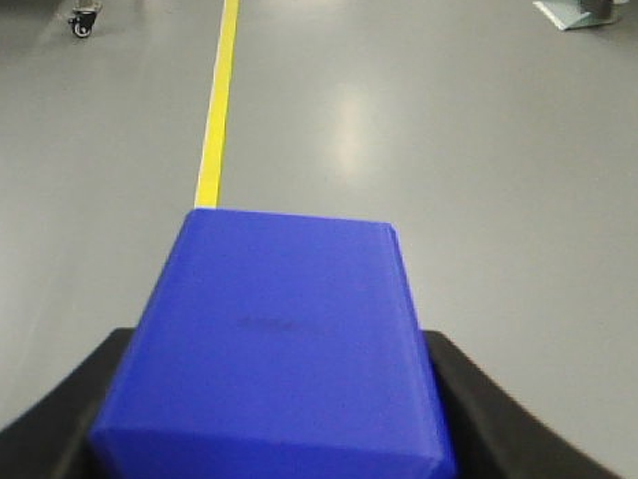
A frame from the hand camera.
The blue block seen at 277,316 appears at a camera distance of 0.11 m.
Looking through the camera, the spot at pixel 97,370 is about 0.10 m away.
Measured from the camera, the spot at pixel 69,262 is 1.52 m away.
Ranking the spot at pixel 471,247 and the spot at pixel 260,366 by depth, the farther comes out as the spot at pixel 471,247.
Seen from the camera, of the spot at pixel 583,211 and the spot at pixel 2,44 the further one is the spot at pixel 2,44.
